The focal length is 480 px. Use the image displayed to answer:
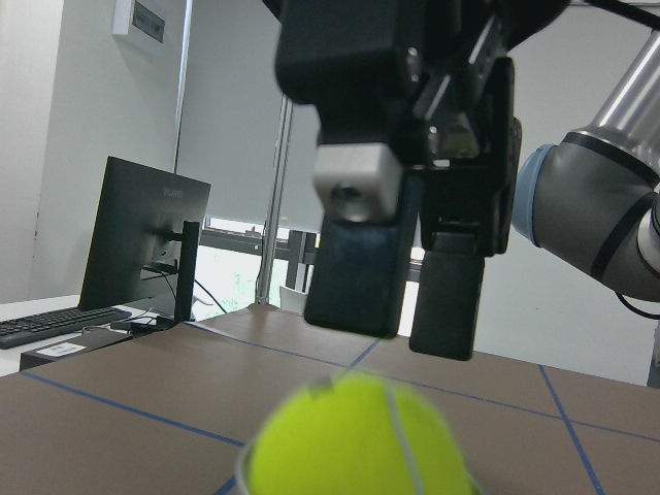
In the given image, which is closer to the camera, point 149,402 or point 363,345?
point 149,402

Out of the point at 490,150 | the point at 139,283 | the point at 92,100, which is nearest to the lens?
the point at 490,150

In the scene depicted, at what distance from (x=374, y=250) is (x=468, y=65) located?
0.057 m

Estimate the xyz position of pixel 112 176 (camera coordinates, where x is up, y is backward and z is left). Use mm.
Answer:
(145, -952, 432)

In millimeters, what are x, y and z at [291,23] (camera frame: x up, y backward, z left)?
(47, -99, 8)

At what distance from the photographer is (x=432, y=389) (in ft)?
2.947

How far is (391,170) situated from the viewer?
0.106 meters

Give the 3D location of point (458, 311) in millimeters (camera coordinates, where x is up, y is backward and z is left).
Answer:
(-25, -189, -51)

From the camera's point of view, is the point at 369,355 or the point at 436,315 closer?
the point at 436,315

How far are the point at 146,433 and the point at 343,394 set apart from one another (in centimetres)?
48.2

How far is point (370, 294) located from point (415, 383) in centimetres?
85.8

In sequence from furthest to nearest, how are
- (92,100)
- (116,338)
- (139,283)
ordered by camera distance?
(92,100)
(139,283)
(116,338)

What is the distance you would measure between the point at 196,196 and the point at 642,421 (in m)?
1.172

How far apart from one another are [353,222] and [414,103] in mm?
30

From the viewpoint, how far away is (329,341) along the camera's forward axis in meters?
1.123

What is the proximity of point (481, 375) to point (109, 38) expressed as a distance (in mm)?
2280

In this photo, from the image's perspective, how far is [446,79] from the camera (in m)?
0.120

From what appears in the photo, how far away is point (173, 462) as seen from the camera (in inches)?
20.57

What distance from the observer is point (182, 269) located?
3.911 ft

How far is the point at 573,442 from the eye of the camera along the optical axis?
743mm

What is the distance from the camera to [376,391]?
185 mm

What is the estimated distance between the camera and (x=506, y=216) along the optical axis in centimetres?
19.9

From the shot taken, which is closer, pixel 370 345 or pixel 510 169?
pixel 510 169
